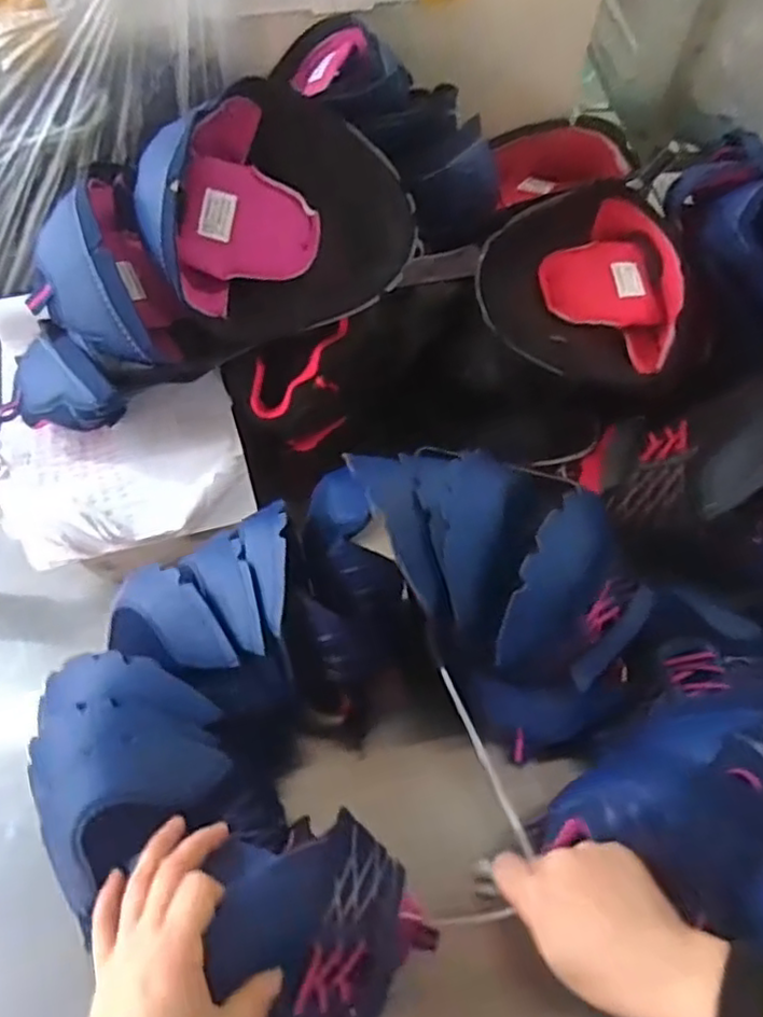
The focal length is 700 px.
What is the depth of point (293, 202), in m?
0.501
